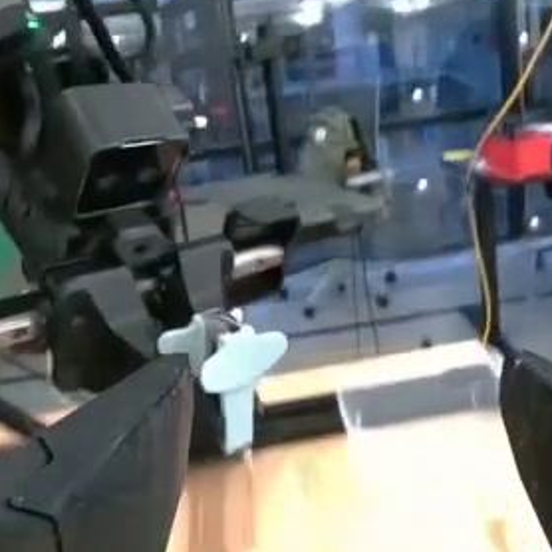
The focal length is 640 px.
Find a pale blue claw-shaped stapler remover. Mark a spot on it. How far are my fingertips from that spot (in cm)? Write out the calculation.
Where the fingertips would meet: at (357, 376), depth ~ 10.9 cm
Pale blue claw-shaped stapler remover: at (233, 354), depth ~ 22.2 cm
Ahead = object depth - fingertip depth = 22.2 - 10.9 = 11.3 cm
Right of the fingertips ~ -3.2 cm
Down from the fingertips ~ 1.2 cm
Total distance = sqrt(ahead**2 + right**2 + down**2) = sqrt(11.3**2 + (-3.2)**2 + 1.2**2) = 11.8 cm
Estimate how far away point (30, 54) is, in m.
0.28
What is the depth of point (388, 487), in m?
0.68
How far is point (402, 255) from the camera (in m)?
4.07
